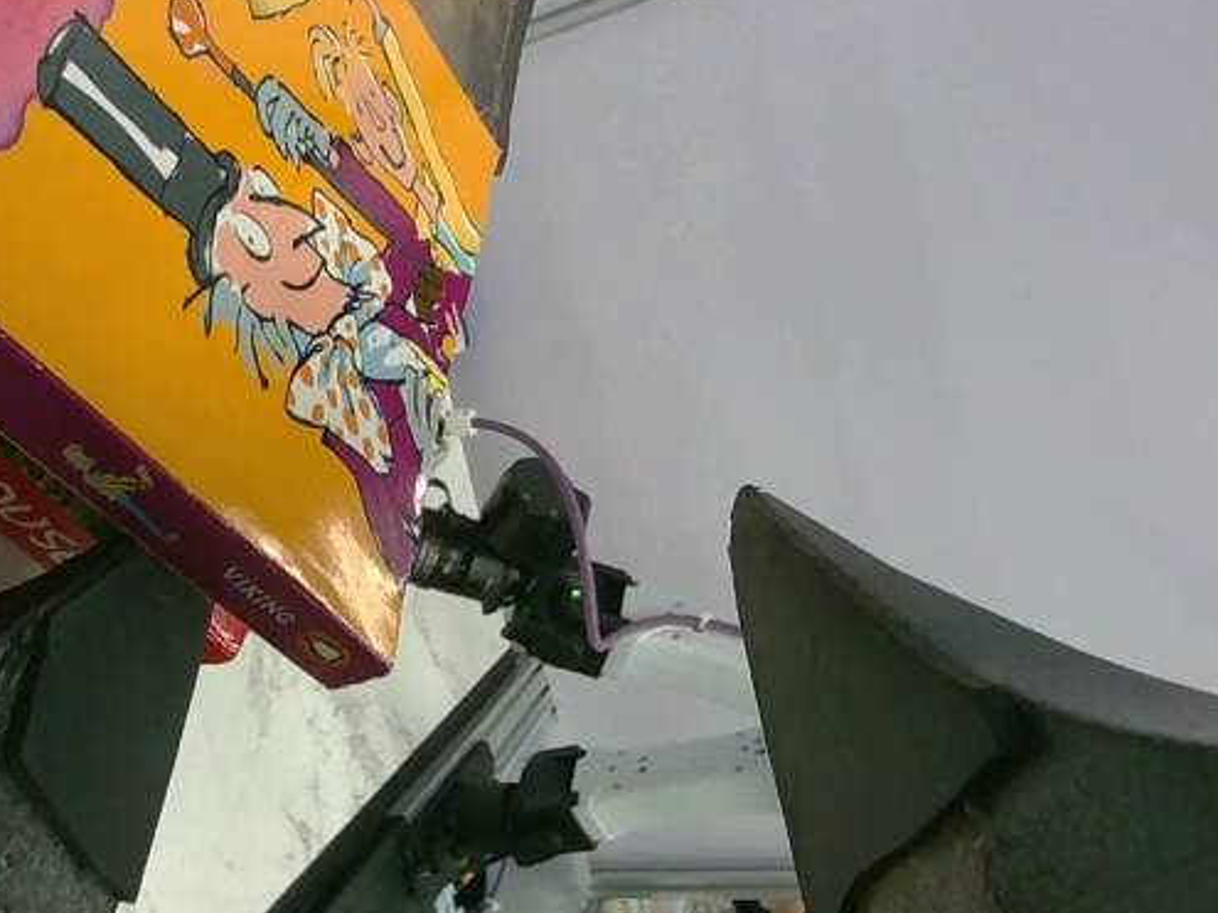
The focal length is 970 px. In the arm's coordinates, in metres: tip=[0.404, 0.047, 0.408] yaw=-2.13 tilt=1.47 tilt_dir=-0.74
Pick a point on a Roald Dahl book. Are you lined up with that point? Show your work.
Roald Dahl book: pixel (107, 89)
Spot straight below the gripper: (401, 515)
Error right in the picture ≈ -0.065 m
Error up in the picture ≈ 0.038 m
Picture right, in the arm's axes = (cos(yaw), sin(yaw)) = (cos(-2.13), sin(-2.13)) = (-0.531, -0.848)
Picture up, in the arm's axes = (-sin(yaw), cos(yaw)) = (0.848, -0.531)
Move = error right * picture right + error up * picture up = -0.065 * (-0.531, -0.848) + 0.038 * (0.848, -0.531) = (0.067, 0.035) m
Target = tip + move = (0.404, 0.047) + (0.067, 0.035) = (0.471, 0.082) m
Distance to move = sqrt(0.067^2 + 0.035^2) = 0.076 m
Lined up (within 0.02 m)? 0.076 >= 0.02, so no
